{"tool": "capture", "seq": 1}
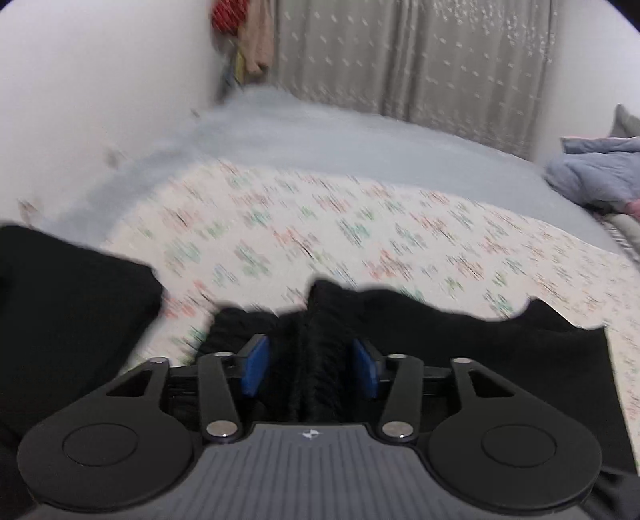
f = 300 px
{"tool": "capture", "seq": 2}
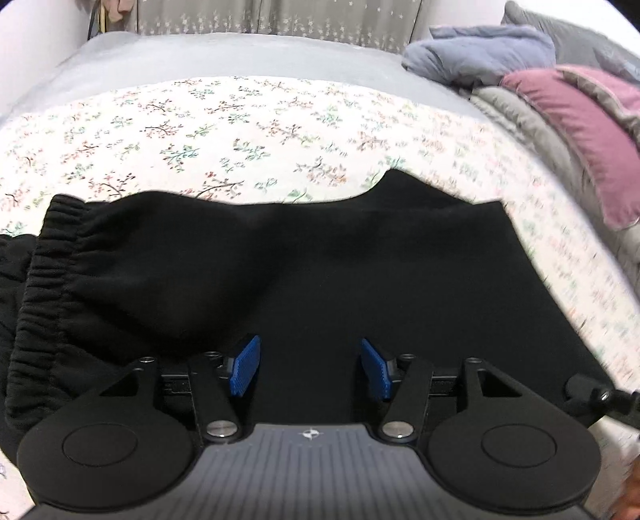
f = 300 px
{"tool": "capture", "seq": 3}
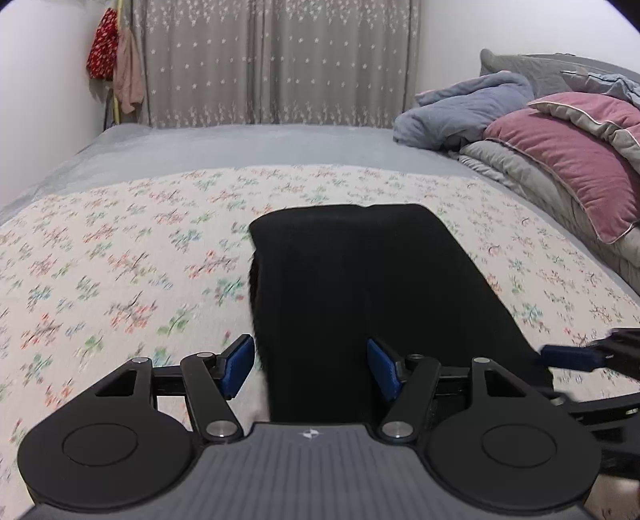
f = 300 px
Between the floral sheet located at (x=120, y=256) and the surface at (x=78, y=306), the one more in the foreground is the surface at (x=78, y=306).
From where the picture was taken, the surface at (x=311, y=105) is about 1.995 meters away.
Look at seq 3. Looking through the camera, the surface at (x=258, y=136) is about 0.901 meters away.
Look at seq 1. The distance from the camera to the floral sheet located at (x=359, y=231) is 0.372 meters.
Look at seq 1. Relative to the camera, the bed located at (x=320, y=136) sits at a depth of 0.714 meters.
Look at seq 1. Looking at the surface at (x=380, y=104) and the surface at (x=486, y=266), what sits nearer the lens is the surface at (x=486, y=266).
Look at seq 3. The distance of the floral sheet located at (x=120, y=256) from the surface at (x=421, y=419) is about 0.354 meters.
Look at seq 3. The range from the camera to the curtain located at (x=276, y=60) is 1.743 meters.
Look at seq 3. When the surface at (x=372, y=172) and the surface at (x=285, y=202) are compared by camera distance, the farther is the surface at (x=372, y=172).
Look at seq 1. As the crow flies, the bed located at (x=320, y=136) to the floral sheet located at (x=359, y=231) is 0.459 meters.
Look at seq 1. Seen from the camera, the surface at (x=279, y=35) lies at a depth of 1.592 meters.
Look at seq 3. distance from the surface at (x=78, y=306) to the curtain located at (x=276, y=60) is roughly 2.190 meters
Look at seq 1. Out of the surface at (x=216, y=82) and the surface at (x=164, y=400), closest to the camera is the surface at (x=164, y=400).
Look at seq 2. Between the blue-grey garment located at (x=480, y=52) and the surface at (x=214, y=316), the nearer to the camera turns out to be the surface at (x=214, y=316).
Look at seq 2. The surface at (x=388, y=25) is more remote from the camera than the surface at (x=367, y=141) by 1.224 meters.
